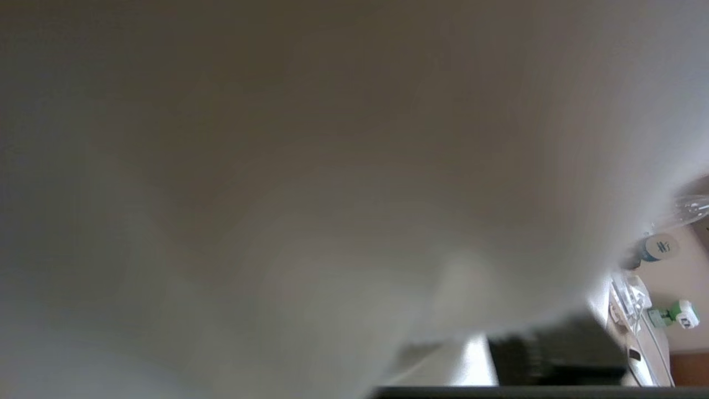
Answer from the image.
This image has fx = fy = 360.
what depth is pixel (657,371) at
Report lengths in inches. Approximately 29.9in.
